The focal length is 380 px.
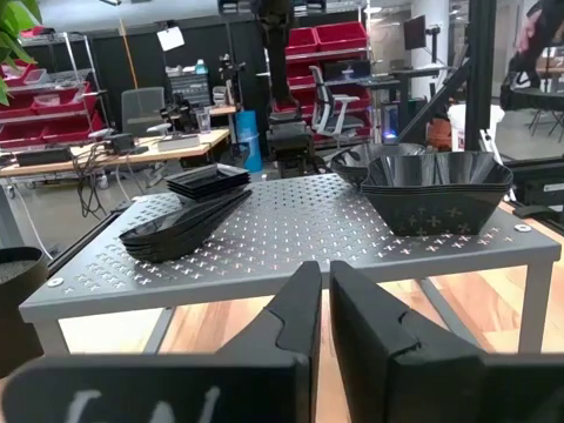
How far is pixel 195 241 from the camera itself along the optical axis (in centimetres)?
26.4

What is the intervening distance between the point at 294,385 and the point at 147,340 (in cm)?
41.3

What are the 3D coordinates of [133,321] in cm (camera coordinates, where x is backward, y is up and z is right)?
(-44.1, -12.7, -17.1)

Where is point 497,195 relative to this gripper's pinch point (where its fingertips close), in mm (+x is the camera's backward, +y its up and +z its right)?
(-107, 30, 112)

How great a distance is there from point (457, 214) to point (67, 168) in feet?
7.319

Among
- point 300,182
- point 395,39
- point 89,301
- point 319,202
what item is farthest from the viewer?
point 395,39

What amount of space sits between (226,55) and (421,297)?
187.47 inches

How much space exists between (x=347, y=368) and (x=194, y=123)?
2.639 metres

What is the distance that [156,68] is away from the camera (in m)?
4.758

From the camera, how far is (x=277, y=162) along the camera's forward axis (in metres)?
0.763

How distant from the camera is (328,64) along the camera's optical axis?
4.474 meters

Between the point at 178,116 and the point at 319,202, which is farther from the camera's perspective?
the point at 178,116

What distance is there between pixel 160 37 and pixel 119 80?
74.6cm

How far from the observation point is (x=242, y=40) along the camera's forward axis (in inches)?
186.16

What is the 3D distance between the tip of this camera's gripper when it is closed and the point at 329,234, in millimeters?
163

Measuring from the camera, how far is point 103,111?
491.4 centimetres

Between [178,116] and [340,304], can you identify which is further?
[178,116]

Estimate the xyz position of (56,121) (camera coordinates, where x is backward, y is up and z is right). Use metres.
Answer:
(-4.898, 1.144, -2.861)

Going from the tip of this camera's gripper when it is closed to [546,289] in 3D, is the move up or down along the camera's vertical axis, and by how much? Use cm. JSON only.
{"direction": "down", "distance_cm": 2.8}

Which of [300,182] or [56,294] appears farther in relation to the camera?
[300,182]

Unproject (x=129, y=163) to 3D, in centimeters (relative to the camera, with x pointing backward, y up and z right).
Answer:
(-205.7, 25.4, -81.3)

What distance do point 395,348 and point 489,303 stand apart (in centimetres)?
39.6

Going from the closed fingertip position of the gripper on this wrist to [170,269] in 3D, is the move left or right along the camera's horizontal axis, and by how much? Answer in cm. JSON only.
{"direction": "left", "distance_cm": 8.4}

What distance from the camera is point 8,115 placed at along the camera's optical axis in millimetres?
4852

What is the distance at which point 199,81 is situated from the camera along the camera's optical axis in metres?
4.762

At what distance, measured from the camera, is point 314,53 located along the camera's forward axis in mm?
4461

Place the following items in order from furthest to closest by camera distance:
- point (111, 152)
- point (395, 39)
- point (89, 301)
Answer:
1. point (395, 39)
2. point (111, 152)
3. point (89, 301)
